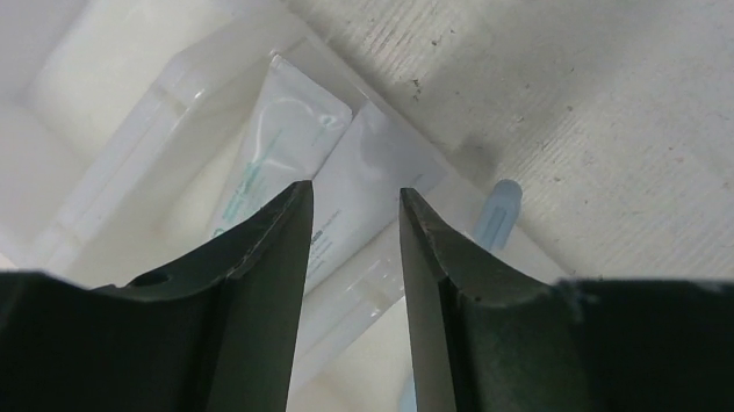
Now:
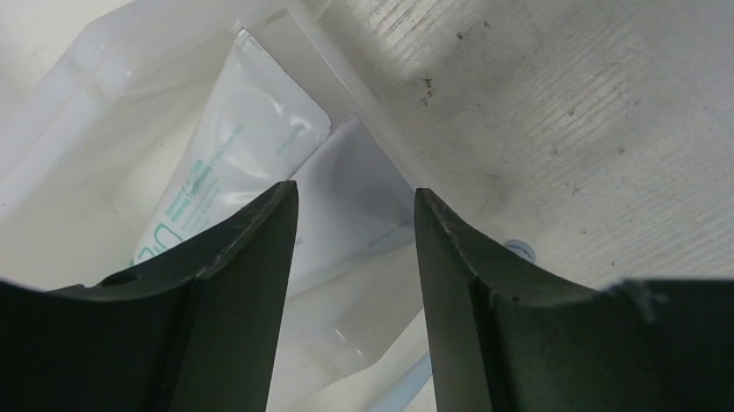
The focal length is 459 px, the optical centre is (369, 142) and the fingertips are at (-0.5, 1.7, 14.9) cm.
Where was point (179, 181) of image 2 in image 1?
[232, 186]
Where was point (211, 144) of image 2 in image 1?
[258, 148]
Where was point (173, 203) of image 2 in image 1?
[228, 206]
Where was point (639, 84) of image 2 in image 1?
[570, 56]
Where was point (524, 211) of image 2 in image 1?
[508, 171]
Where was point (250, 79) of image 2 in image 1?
[285, 91]
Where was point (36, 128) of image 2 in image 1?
[128, 146]
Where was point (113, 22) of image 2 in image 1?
[190, 53]
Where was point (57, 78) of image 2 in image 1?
[147, 102]
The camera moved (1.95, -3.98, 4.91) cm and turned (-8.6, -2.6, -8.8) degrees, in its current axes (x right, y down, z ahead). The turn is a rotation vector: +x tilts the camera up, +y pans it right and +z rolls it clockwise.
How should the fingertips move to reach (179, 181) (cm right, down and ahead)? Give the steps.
In image 1: (232, 186)
Lens distortion: small
With the camera's turn undone = (232, 186) rotated by (8.6, 2.6, 8.8) degrees = (255, 97)
Disparity in y = 97 − 181 = -84 px
Pixels from centre = 97 − 142 = -45 px
Depth = (focal length × move down − pixels from centre × move ahead) / disparity = (459 × (-3.98) − (-45) × 4.91) / (-84) = (-1826.82 − (-220.95)) / (-84) = -1605.87 / (-84) = 19.1 cm
Right of the camera = (x − centre x) × depth / focal length = (179 − 369) × 19.1 / 459 = -7.9 cm
Down from the camera = (y − centre y) × depth / focal length = (181 − 142) × 19.1 / 459 = 1.6 cm
From the fingertips = (right, down, depth) − fingertips = (-7.9, 1.6, 19.1) − (-0.5, 1.7, 14.9) = (-7.4, -0.1, 4.2) cm
If I closed now, would that point be between the fingertips? no
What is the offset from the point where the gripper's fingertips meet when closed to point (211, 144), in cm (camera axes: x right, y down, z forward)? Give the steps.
In image 1: (258, 148)
Lens distortion: small
With the camera's turn undone = (258, 148) rotated by (8.6, 2.6, 8.8) degrees = (284, 64)
Disparity in y = 64 − 144 = -80 px
Pixels from centre = 64 − 142 = -78 px
Depth = (focal length × move down − pixels from centre × move ahead) / disparity = (459 × (-3.98) − (-78) × 4.91) / (-80) = (-1826.82 − (-382.98)) / (-80) = -1443.84 / (-80) = 18.0 cm
Right of the camera = (x − centre x) × depth / focal length = (211 − 369) × 18.0 / 459 = -6.2 cm
Down from the camera = (y − centre y) × depth / focal length = (144 − 142) × 18.0 / 459 = 0.1 cm
From the fingertips = (right, down, depth) − fingertips = (-6.2, 0.1, 18.0) − (-0.5, 1.7, 14.9) = (-5.7, -1.6, 3.1) cm
If I closed now, would that point be between the fingertips? no
